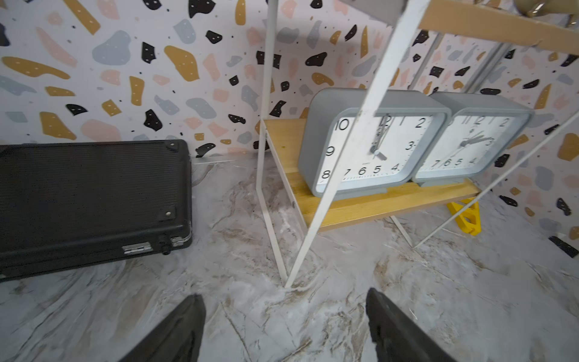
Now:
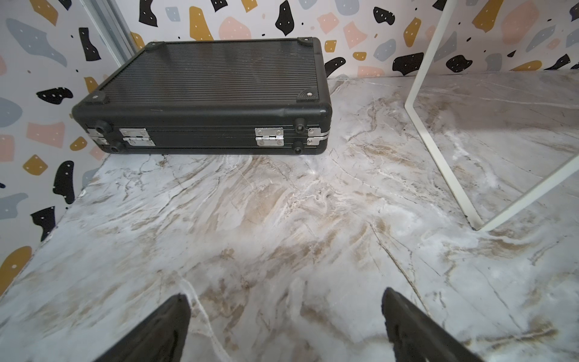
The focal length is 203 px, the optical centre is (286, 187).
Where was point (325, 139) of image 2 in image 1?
[188, 239]
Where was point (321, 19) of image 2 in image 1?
[187, 120]
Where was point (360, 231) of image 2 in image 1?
[214, 310]
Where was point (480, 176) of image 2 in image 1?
[293, 243]
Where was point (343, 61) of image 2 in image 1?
[213, 145]
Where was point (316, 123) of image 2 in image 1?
[176, 234]
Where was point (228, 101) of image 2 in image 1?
[93, 229]
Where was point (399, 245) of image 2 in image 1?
[238, 313]
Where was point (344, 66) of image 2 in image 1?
[215, 148]
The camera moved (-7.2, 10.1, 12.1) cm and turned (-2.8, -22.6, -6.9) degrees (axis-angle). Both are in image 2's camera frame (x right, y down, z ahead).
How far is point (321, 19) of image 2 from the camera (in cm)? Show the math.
Match in image 1: (187, 120)
Lens distortion: small, but non-square pixels can throw off triangulation
Estimated depth ≈ 35.2 cm
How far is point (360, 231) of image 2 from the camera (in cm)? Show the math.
Match in image 1: (214, 310)
Lens distortion: small, but non-square pixels can throw off triangulation
Estimated depth ≈ 19.4 cm
